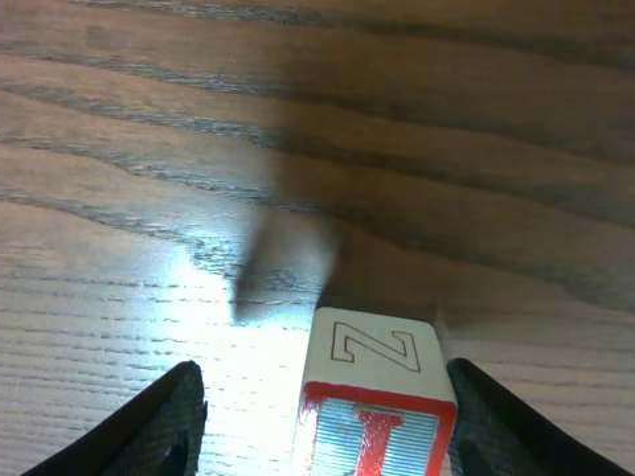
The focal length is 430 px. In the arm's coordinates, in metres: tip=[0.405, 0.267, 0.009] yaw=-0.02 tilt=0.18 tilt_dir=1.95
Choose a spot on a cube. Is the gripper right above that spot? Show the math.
Cube: at (379, 401)
Where the gripper would land: (316, 393)
Error right in the image ≈ 0.013 m
Error up in the image ≈ 0.008 m
Image right, in the arm's axes = (cos(yaw), sin(yaw)) = (cos(-0.02), sin(-0.02)) = (1.000, -0.020)
Image up, in the arm's axes = (-sin(yaw), cos(yaw)) = (0.020, 1.000)
Move = error right · image right + error up · image up = 0.013 · (1.000, -0.020) + 0.008 · (0.020, 1.000) = (0.013, 0.008) m
New position = tip + move = (0.405, 0.267) + (0.013, 0.008) = (0.418, 0.275) m
Distance to move = √(0.013² + 0.008²) = 0.015 m
Lined up (within 0.02 m)? 0.015 < 0.02, so yes
